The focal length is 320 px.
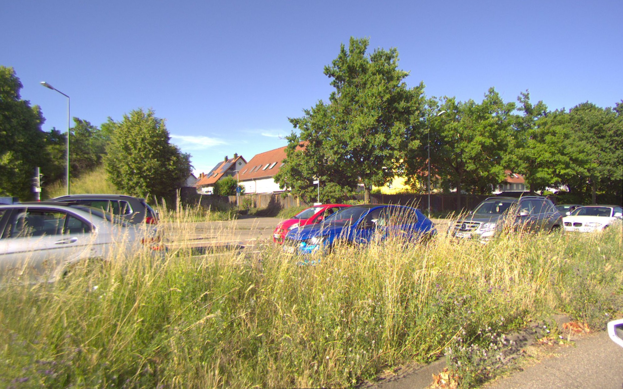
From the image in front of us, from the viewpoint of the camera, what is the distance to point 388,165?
25.6 metres

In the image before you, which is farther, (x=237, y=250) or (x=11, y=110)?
(x=11, y=110)

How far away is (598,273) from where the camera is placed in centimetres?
490

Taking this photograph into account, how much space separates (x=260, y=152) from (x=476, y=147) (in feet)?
154

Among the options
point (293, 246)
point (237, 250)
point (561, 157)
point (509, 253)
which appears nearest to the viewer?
point (509, 253)

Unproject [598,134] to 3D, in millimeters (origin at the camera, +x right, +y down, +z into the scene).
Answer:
(37801, -8006, 42465)

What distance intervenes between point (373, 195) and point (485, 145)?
1207 cm

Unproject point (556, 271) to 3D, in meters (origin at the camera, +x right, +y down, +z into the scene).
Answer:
(3.77, 1.11, 4.97)

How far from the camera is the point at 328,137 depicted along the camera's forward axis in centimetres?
2521

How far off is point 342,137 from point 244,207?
1585 centimetres

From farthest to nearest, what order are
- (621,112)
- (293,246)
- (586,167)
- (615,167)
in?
1. (621,112)
2. (615,167)
3. (586,167)
4. (293,246)

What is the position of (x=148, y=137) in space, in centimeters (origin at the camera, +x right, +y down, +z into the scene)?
(-1101, -377, 2126)

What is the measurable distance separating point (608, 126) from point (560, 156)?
1410 cm

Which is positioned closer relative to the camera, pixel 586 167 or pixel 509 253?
pixel 509 253

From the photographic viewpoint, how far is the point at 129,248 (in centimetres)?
479

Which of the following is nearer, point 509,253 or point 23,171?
point 509,253

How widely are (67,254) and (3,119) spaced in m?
32.1

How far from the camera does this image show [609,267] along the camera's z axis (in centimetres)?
521

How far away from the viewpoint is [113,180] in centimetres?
2178

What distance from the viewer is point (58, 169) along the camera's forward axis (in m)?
28.0

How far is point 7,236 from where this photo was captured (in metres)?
4.13

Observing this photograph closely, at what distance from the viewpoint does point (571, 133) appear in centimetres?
3865

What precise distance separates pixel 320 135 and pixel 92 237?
19.9m
